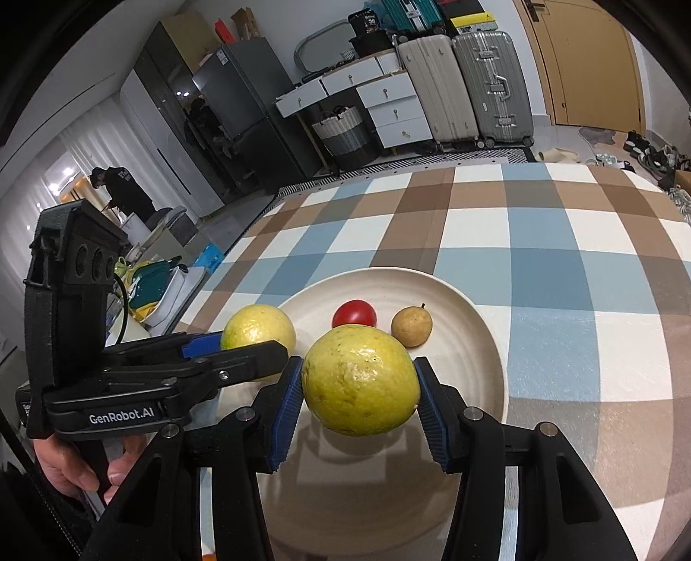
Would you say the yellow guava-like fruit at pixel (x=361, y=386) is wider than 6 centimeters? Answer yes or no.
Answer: no
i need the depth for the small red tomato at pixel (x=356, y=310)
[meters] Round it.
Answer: 0.18
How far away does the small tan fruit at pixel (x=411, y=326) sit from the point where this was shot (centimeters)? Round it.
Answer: 16
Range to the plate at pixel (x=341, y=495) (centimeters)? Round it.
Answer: 12
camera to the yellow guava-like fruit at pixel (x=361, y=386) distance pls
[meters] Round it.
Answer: 0.09
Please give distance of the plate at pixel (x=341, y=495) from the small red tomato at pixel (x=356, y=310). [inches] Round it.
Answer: 5
